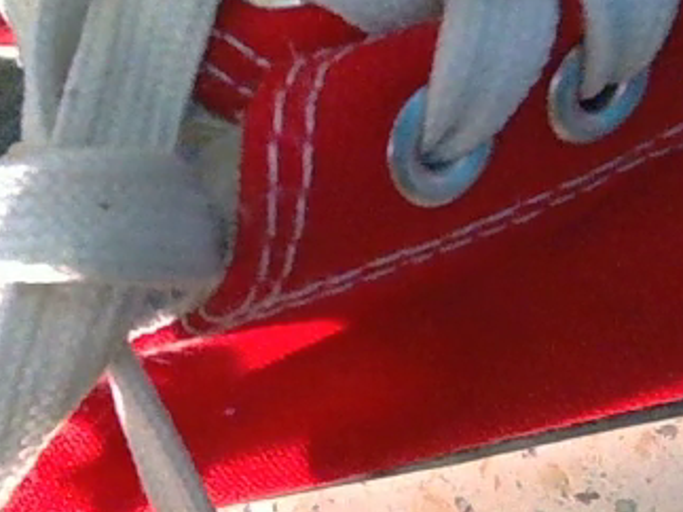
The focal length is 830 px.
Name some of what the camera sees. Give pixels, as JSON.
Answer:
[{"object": "lace", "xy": [155, 436]}]

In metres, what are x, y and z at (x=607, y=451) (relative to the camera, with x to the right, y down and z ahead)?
(0.036, 0.027, 0.114)

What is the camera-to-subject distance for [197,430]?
3.45 inches

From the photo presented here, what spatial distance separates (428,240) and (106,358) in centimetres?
2.7

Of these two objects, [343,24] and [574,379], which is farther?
[574,379]

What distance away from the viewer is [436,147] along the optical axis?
0.204 ft

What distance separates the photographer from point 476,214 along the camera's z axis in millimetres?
69

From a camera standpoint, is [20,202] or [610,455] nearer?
[20,202]

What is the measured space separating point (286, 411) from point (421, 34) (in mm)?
43

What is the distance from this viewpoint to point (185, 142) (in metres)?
0.06

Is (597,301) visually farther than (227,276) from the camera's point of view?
Yes

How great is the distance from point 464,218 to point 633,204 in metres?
0.02

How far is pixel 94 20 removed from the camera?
0.196 feet

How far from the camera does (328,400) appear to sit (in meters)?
0.09

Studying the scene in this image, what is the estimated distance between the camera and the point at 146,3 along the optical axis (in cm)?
6.0

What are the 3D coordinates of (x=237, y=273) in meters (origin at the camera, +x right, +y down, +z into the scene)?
(-0.008, 0.001, 0.061)

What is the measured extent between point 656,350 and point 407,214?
33mm

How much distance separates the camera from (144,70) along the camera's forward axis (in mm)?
59
